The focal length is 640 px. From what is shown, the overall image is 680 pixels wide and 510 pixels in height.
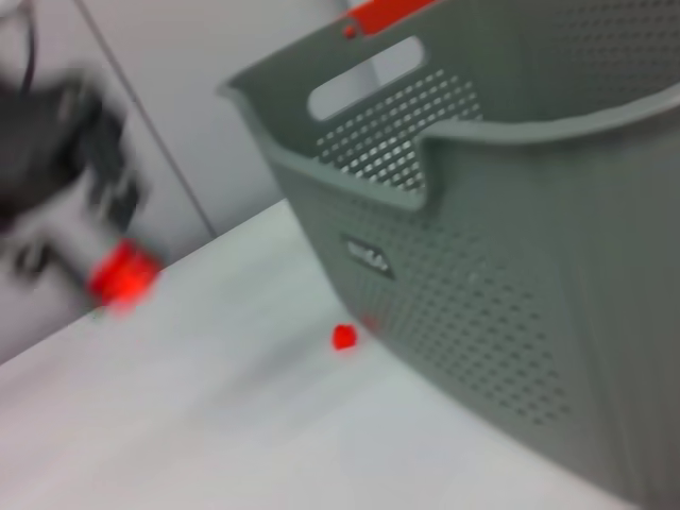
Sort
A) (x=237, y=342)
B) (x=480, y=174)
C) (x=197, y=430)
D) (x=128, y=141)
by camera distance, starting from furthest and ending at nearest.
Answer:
(x=128, y=141) > (x=237, y=342) > (x=197, y=430) > (x=480, y=174)

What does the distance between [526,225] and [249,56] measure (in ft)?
1.878

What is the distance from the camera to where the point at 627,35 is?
1.434 ft

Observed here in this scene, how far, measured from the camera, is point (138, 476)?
42.9 centimetres

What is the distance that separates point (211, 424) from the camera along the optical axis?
44.5 cm

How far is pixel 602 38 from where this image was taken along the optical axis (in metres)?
0.454

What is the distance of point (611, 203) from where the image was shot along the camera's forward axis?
7.43 inches

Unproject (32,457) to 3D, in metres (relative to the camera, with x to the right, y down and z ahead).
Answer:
(-0.241, 0.152, 0.498)

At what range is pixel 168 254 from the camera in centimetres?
73.3

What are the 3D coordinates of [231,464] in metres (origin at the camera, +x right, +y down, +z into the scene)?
(-0.072, 0.128, 0.403)

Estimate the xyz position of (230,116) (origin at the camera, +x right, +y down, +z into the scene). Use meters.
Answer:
(-0.131, -0.160, 0.724)

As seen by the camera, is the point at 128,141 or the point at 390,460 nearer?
the point at 390,460

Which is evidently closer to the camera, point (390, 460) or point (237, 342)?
point (390, 460)

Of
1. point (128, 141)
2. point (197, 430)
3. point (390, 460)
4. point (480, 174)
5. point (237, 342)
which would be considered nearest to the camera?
point (480, 174)

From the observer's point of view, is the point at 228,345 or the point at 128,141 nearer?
the point at 228,345

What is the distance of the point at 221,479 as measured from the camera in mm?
395

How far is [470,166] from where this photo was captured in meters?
0.211

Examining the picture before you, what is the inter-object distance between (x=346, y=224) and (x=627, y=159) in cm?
18.2

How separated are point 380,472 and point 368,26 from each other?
1.088 ft

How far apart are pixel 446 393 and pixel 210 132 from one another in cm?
46.2

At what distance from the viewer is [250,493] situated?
1.235 ft

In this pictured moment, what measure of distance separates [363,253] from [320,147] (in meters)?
0.175

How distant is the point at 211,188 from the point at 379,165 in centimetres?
27.7
